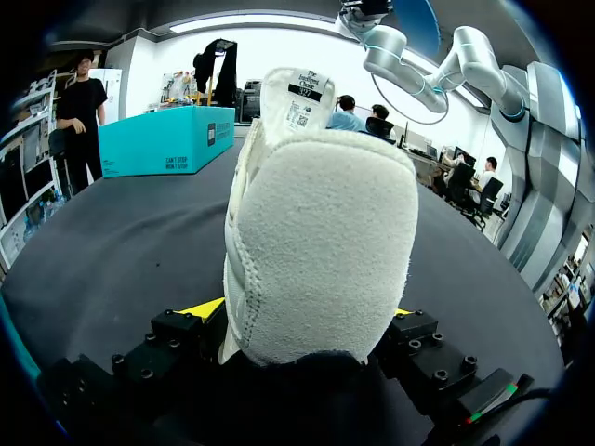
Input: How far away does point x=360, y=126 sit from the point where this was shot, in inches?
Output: 71.6 in.
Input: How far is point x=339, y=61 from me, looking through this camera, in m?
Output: 2.253 m.
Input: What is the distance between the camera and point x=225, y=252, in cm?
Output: 17.7 cm.
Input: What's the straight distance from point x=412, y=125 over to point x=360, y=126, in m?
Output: 1.866 m.
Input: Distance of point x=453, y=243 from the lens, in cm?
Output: 25.0 cm.
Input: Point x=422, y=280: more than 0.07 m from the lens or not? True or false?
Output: True.
